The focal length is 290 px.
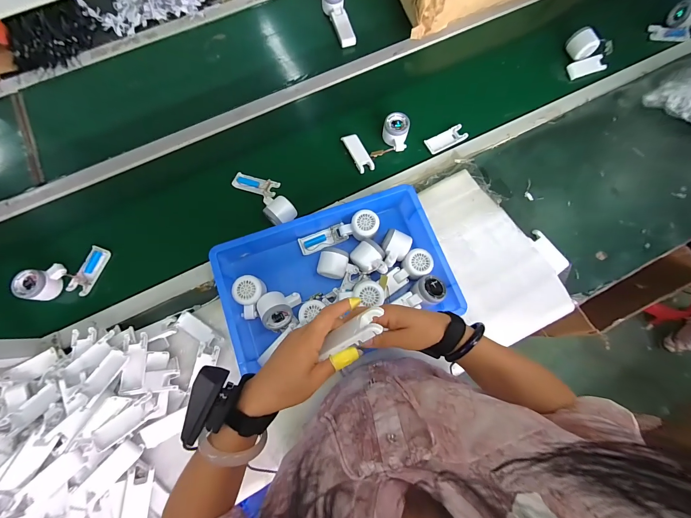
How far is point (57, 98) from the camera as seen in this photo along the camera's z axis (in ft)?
2.376

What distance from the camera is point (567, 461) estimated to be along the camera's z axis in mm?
224

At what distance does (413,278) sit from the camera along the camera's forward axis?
1.989 feet

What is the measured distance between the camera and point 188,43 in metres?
0.779

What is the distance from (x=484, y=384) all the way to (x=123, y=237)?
2.521ft

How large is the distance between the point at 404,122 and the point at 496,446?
0.646m

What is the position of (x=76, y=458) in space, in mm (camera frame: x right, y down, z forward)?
(-456, 339, 498)

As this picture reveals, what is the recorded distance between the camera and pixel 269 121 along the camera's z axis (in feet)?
2.532

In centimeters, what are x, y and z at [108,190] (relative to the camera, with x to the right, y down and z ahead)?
(-53.3, -15.5, 66.3)

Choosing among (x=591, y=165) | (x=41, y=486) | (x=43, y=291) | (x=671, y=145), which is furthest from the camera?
(x=671, y=145)

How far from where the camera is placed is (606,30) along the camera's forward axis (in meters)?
0.791

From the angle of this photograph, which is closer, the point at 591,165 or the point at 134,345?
the point at 134,345

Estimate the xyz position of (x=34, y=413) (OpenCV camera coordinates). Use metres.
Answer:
(-0.555, 0.276, 0.525)

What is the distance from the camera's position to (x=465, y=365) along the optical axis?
393mm

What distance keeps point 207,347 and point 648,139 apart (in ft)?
3.920

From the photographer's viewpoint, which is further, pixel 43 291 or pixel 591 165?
pixel 591 165

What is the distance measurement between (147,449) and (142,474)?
0.041 metres

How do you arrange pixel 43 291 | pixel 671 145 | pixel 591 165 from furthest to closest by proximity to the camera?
pixel 671 145 > pixel 591 165 > pixel 43 291

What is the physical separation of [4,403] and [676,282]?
1.662 m

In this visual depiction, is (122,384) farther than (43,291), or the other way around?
(43,291)

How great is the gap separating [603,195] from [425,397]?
715mm

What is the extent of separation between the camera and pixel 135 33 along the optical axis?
31.28 inches

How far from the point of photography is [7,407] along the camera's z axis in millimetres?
530
